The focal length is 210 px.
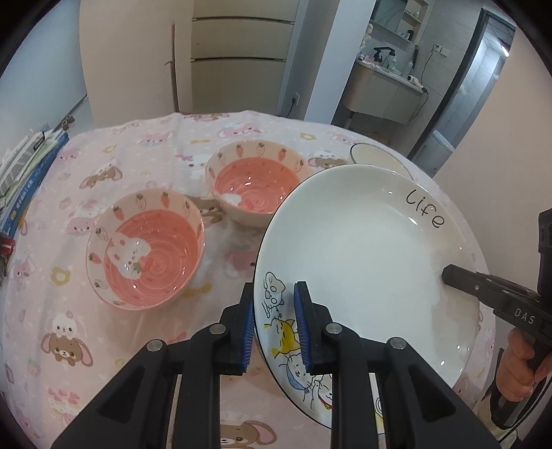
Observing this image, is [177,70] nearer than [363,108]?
Yes

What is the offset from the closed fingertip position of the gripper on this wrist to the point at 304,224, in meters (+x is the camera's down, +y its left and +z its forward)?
(-0.041, -0.020, 0.014)

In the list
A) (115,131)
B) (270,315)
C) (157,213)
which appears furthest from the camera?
(115,131)

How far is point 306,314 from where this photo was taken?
0.088 m

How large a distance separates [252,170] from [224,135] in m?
0.137

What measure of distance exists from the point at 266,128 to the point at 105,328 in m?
0.414

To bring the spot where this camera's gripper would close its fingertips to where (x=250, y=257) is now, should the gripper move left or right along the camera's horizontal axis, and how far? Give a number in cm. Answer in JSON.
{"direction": "left", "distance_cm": 2.7}

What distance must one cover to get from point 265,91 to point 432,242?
4.012ft

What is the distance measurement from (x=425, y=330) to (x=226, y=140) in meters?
0.388

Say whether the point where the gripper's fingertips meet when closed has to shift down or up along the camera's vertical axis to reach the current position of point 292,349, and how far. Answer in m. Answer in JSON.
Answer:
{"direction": "down", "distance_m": 0.028}

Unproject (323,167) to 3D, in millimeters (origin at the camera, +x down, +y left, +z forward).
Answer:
(-110, -79, 338)

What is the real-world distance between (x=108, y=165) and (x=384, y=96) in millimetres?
1779

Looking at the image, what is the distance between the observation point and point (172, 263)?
0.201 m

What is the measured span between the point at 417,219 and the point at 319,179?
107 millimetres

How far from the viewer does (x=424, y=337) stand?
127mm

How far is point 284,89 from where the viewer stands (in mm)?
1503

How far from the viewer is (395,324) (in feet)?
0.441

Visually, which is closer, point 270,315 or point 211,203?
point 270,315

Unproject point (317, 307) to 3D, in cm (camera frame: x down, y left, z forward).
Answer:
(3.5, -1.9, 9.4)

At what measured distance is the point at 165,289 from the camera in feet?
0.605

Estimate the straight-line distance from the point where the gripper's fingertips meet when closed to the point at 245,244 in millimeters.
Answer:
114

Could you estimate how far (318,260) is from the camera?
14.6 centimetres

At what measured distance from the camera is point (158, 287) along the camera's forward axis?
0.184m

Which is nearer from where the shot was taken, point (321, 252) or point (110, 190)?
point (321, 252)

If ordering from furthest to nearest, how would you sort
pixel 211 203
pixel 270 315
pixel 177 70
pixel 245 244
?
pixel 177 70 > pixel 211 203 > pixel 245 244 > pixel 270 315

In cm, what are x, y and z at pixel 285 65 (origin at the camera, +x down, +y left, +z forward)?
(-92.9, -5.2, 90.3)

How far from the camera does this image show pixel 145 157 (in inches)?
11.48
